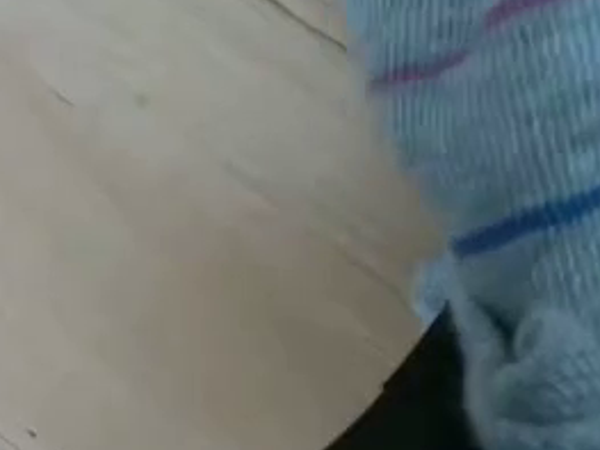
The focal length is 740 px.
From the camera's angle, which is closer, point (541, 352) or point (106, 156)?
point (541, 352)

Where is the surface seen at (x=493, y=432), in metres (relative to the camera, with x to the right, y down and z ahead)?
(0.018, 0.020, 0.068)

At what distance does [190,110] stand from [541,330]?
7.8cm

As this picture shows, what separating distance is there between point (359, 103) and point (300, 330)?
40mm

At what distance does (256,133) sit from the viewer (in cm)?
13.0

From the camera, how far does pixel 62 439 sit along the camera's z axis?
5.31 inches

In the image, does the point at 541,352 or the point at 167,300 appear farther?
the point at 167,300

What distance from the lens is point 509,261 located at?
3.05 inches

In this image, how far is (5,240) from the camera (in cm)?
13.7

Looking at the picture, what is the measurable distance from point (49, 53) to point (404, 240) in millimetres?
68

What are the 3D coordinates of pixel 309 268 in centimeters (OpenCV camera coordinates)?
(0.2, 0.7, 12.9)

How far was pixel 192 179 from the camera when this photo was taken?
0.433 ft

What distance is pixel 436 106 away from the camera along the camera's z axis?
84 mm

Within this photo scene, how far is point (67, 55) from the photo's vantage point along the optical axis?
136 mm

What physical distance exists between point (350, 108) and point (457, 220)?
0.050 metres

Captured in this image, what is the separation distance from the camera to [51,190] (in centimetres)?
13.6

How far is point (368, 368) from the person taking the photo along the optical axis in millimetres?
127

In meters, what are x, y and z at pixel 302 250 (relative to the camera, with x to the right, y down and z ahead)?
(0.001, 0.004, 0.129)

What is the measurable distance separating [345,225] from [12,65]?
0.205 feet

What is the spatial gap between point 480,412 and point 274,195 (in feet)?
0.223

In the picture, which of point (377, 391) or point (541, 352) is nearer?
point (541, 352)
